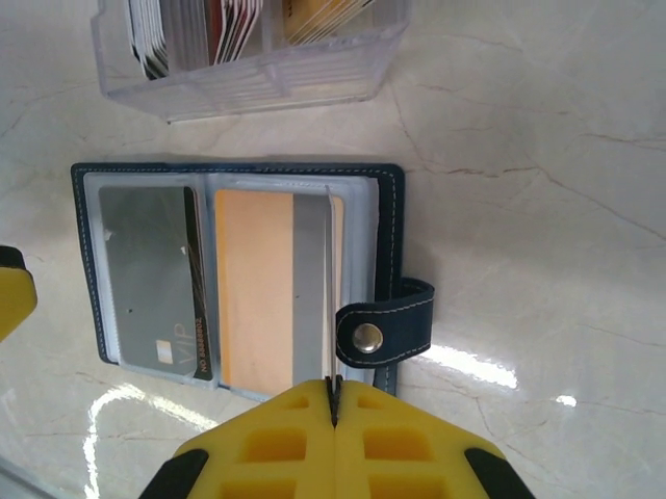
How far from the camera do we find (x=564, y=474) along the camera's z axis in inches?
5.85

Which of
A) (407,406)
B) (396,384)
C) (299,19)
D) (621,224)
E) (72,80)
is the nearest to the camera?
(407,406)

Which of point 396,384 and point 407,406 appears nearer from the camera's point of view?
point 407,406

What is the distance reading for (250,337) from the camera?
0.169m

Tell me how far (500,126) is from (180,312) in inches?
5.72

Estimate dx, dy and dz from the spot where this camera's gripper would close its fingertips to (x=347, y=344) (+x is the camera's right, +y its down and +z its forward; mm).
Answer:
(4, -9, 22)

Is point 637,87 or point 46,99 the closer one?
point 637,87

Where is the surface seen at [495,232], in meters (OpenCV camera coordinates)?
(0.057, -0.006, 0.139)

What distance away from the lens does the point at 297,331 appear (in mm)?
160

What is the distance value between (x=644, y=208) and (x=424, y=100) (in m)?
0.076

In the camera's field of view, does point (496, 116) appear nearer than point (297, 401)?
No

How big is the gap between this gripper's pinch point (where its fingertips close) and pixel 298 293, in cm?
6.8

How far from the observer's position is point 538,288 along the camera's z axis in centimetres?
13.8

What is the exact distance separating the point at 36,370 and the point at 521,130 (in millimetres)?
286

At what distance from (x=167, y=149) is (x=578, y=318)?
17.3cm

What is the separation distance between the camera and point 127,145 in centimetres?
18.5

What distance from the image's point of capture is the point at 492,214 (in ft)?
0.454

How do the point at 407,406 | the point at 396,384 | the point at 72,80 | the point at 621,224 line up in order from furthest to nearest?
the point at 72,80 > the point at 396,384 > the point at 621,224 > the point at 407,406

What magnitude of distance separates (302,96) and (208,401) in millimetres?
149

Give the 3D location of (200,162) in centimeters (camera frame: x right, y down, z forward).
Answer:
(-5.4, -3.8, 17.4)

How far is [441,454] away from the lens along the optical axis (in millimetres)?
61

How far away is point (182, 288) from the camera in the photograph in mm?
175

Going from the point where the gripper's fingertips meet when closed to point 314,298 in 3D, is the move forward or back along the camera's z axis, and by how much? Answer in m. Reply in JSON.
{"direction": "forward", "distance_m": 0.062}

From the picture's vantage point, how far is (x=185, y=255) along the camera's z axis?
0.170 metres

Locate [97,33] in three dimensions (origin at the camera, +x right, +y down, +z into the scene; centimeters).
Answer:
(-10.2, -9.6, 17.8)

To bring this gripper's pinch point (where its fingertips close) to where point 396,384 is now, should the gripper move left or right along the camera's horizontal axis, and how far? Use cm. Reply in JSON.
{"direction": "right", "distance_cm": 2.6}
